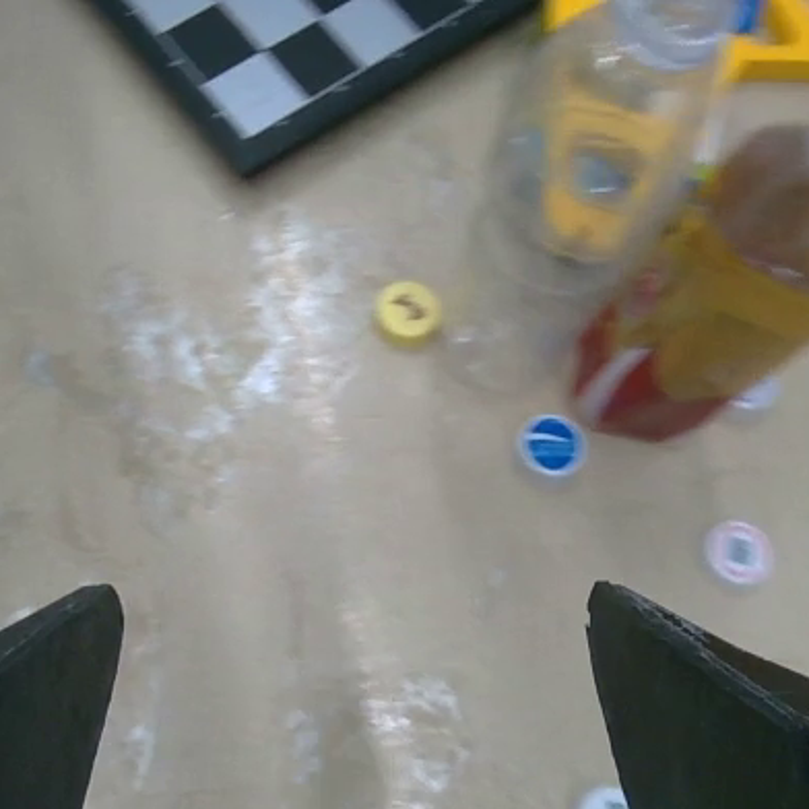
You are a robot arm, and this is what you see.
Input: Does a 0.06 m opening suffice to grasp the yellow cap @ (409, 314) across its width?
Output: Yes
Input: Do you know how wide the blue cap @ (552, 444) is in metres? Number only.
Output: 0.030
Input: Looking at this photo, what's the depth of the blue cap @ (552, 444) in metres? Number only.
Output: 0.362
